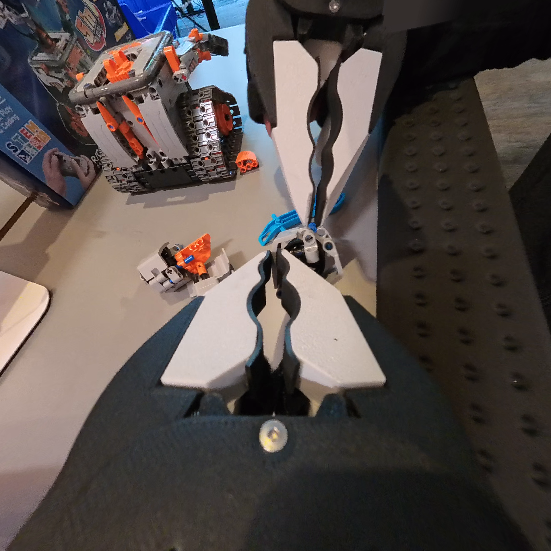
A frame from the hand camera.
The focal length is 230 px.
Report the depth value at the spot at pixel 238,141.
I'd estimate 31.6cm.
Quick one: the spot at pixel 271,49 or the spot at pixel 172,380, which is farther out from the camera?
The spot at pixel 271,49.
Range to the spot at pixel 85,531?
Roughly 3.8cm from the viewpoint.
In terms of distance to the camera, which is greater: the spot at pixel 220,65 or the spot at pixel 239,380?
My answer is the spot at pixel 220,65.
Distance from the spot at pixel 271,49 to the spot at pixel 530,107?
Roughly 186.0cm.
